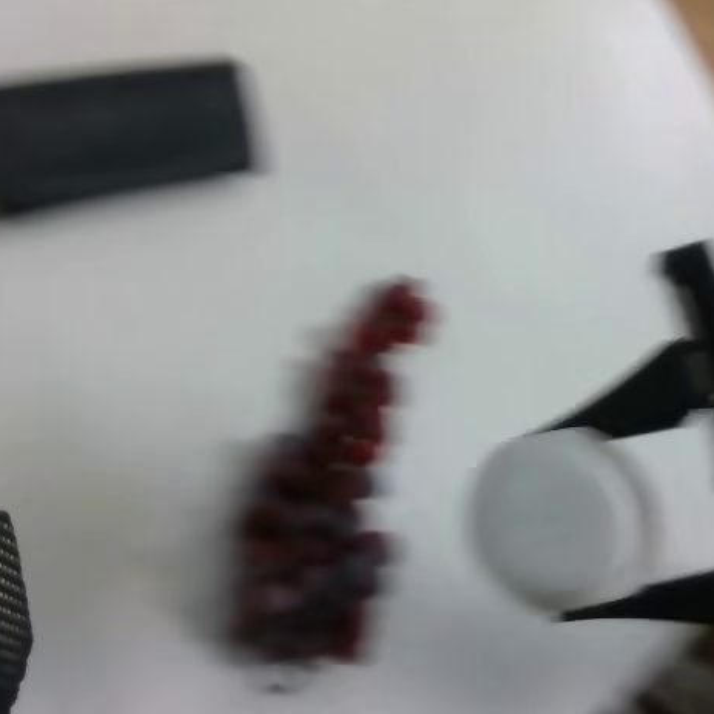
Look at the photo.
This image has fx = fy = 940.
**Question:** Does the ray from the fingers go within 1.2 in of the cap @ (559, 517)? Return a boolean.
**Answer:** false

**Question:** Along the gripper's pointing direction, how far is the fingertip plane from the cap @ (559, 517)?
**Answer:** Depth-wise, along the approach, the cap @ (559, 517) lies in front of the fingers by 0.096 m.

